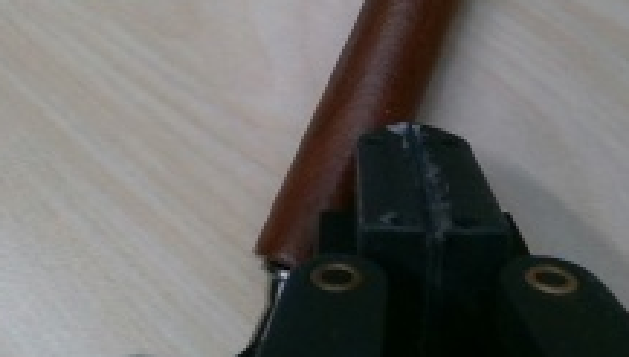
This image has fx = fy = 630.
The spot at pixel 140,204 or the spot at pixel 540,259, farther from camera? the spot at pixel 140,204
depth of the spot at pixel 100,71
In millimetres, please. 142 mm
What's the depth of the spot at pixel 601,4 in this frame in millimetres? 126 mm
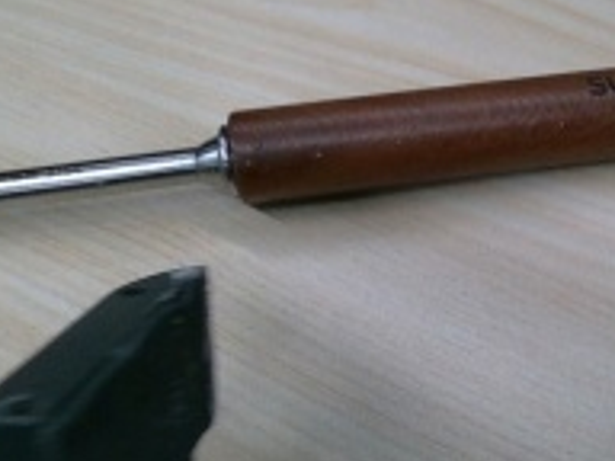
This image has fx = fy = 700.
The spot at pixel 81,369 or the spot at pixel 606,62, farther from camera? the spot at pixel 606,62
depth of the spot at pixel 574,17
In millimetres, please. 161 mm
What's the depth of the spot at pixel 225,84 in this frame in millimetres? 164 mm
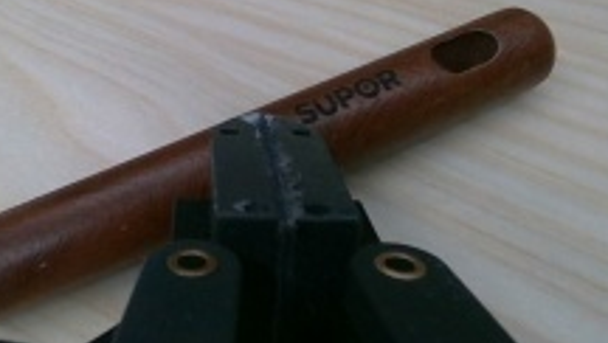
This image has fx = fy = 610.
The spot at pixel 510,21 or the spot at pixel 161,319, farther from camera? the spot at pixel 510,21
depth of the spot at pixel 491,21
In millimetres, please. 119 mm
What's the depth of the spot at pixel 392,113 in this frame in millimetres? 101 mm
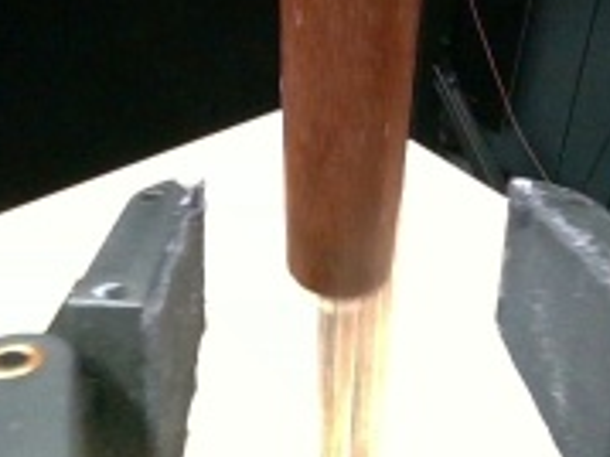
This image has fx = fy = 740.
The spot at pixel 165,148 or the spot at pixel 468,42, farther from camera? the spot at pixel 468,42
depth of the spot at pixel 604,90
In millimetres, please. 1409 mm
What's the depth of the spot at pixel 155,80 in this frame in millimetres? 1232 mm
